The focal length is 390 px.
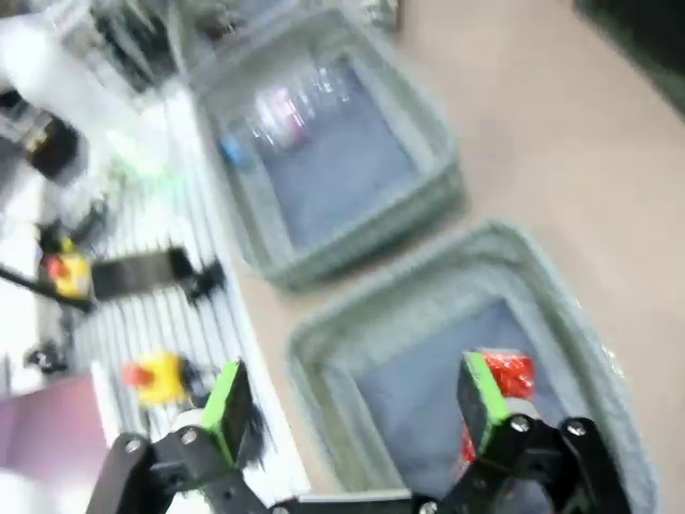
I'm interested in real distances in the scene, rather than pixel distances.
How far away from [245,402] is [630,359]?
34.3cm

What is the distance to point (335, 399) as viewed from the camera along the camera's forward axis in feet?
1.143

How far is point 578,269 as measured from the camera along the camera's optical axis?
13.05 inches

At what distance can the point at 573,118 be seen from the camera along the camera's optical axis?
38.0cm

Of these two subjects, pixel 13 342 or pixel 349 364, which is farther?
pixel 13 342

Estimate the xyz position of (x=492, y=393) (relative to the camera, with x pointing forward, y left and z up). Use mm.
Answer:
(116, -49, -41)

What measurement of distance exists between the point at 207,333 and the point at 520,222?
0.495 metres

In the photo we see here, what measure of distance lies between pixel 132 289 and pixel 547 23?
72.3 cm

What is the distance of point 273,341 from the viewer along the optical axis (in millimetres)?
405

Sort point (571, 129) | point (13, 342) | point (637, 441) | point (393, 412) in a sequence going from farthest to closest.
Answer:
point (13, 342) → point (571, 129) → point (393, 412) → point (637, 441)

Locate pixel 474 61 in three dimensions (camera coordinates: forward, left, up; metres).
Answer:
(0.444, -0.173, 0.270)

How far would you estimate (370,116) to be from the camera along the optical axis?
446mm

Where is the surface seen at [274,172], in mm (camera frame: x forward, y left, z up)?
(465, 85, 115)

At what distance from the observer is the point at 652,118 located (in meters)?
0.347

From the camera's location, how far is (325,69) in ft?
1.558

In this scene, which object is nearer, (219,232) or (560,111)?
(560,111)

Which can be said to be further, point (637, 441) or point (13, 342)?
point (13, 342)

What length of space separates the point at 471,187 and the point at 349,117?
0.576 feet

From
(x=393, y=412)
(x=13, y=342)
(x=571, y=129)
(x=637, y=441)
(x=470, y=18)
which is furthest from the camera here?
(x=13, y=342)

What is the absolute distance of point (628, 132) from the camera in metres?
0.353

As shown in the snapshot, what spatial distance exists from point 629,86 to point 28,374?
1.121m

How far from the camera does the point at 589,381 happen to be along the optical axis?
262 mm

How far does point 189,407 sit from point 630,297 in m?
0.603
